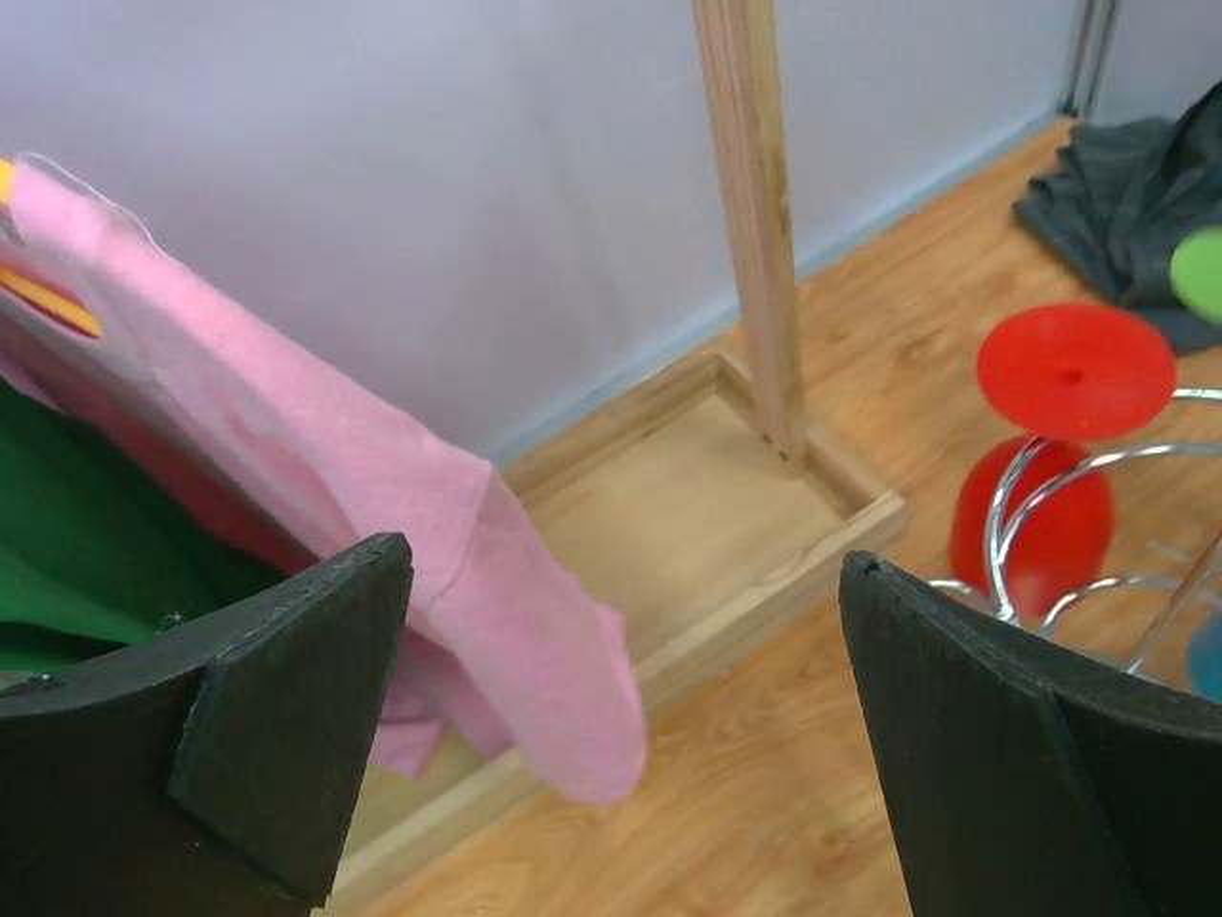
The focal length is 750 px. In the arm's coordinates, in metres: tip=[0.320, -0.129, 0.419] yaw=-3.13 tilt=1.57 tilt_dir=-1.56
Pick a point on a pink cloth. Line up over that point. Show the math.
Pink cloth: pixel (447, 512)
Where the gripper would land: (804, 910)
Error right in the picture ~ -0.070 m
Error up in the picture ~ 0.055 m
Picture right, in the arm's axes = (cos(yaw), sin(yaw)) = (cos(-3.13), sin(-3.13)) = (-1.000, -0.012)
Picture up, in the arm's axes = (-sin(yaw), cos(yaw)) = (0.012, -1.000)
Move = error right * picture right + error up * picture up = -0.070 * (-1.000, -0.012) + 0.055 * (0.012, -1.000) = (0.071, -0.054) m
Goal = tip + move = (0.320, -0.129) + (0.071, -0.054) = (0.391, -0.183) m
Length of the move = sqrt(0.071**2 + (-0.054)**2) = 0.089 m
Already lined up (within 0.02 m)? 0.089 >= 0.02, so no
